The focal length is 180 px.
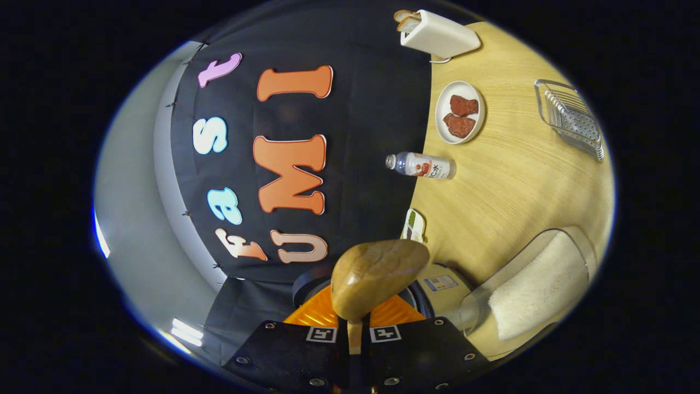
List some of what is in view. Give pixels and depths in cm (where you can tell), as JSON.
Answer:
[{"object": "wire chopstick holder", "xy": [571, 117]}, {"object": "spoon", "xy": [380, 276], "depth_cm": 7.1}, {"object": "white toaster", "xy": [437, 34]}, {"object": "small bottle", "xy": [424, 165], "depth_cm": 37.6}, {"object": "cooker", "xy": [443, 282], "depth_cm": 25.9}, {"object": "table", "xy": [514, 180]}]

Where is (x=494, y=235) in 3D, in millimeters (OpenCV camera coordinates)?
(276, 75, 245)

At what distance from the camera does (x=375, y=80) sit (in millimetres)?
462

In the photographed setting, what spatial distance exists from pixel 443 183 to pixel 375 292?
1.546 ft

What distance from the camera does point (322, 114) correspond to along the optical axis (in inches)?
21.00

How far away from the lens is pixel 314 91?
0.484 m

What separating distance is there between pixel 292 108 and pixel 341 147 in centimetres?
24.6

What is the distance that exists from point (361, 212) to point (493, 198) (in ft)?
1.798

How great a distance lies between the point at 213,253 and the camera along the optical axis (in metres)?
0.817

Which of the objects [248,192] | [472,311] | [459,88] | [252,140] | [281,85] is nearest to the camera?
[472,311]

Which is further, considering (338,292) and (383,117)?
(383,117)

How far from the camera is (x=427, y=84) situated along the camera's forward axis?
451mm

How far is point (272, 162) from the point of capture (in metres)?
0.622

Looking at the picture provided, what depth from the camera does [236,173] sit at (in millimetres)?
638

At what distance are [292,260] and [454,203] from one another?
826 mm

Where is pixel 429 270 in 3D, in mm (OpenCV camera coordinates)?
(160, 158, 302)

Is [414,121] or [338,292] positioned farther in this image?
[414,121]

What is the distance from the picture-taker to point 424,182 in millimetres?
579
